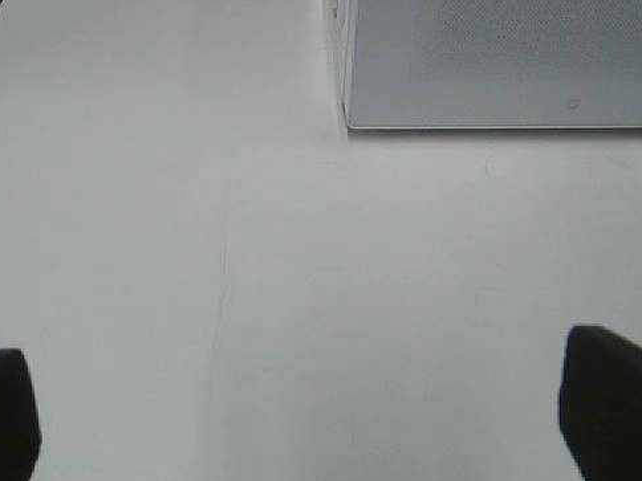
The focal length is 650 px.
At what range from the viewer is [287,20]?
70.1cm

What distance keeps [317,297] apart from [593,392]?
35.1 cm

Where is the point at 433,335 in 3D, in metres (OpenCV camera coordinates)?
(0.074, 0.063, 0.439)

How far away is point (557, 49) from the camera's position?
0.508m

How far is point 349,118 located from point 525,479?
12.15 inches

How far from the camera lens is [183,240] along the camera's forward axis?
1.617ft

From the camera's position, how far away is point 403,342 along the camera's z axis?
1.429ft

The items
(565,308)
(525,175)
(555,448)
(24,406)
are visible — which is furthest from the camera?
(525,175)

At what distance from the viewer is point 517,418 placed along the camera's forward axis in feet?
1.317

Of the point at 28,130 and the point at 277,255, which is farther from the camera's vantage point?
the point at 28,130

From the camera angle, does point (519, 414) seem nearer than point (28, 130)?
Yes

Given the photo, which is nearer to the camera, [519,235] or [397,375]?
[397,375]

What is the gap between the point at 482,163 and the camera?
0.551 meters

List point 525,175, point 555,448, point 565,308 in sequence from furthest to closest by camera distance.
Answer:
point 525,175 > point 565,308 > point 555,448

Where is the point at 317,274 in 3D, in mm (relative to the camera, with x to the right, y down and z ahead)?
(-2, 25, 473)

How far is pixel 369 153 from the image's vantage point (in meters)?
0.560

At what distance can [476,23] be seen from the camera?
0.489 meters

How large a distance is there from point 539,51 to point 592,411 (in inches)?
17.68

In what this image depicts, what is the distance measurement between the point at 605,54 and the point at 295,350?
0.330 m

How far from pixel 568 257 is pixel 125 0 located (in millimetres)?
547

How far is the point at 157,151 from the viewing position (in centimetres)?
56.0

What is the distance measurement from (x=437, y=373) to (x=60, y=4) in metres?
0.586

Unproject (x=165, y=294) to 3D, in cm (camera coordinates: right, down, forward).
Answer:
(-11.0, 3.8, 45.9)
